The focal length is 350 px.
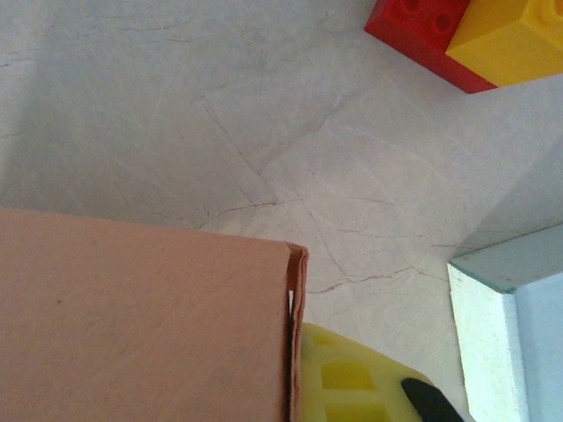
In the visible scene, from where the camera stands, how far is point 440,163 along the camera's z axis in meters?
0.176

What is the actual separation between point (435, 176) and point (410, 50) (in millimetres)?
62

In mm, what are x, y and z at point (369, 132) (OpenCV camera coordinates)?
(45, -39, 167)

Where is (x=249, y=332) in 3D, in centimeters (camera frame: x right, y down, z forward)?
(-0.5, 2.2, 6.4)

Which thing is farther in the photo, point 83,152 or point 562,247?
point 562,247

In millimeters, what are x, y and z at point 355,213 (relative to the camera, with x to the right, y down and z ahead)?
(39, 0, 174)

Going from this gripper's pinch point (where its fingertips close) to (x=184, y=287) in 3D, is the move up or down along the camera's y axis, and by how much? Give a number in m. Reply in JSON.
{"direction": "up", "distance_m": 0.021}

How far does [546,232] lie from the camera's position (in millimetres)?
189

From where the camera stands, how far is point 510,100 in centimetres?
17.6

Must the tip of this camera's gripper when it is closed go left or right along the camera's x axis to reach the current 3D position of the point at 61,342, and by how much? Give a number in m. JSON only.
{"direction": "left", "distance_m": 0.037}

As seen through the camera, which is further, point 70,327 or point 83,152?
point 83,152

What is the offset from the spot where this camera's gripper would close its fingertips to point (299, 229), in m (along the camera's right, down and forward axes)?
(0.009, -0.027, 0.077)

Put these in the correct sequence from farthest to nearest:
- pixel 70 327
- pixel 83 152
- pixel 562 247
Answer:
pixel 562 247 > pixel 83 152 > pixel 70 327

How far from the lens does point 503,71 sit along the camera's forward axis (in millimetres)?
139

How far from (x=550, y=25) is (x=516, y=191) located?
101mm

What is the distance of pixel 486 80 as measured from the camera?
5.96 inches

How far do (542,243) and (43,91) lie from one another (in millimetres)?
246

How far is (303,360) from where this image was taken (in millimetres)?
70

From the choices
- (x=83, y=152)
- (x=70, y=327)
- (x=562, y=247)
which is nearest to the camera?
(x=70, y=327)

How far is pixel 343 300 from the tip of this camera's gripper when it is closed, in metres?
0.095

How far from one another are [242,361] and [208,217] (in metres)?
0.107

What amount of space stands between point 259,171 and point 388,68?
7.9 centimetres

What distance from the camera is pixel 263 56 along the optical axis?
15.3 centimetres

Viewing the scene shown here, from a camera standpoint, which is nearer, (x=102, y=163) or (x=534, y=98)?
(x=102, y=163)

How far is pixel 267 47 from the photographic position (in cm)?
15.3

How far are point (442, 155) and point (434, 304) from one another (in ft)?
0.269

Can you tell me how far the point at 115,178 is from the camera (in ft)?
0.500
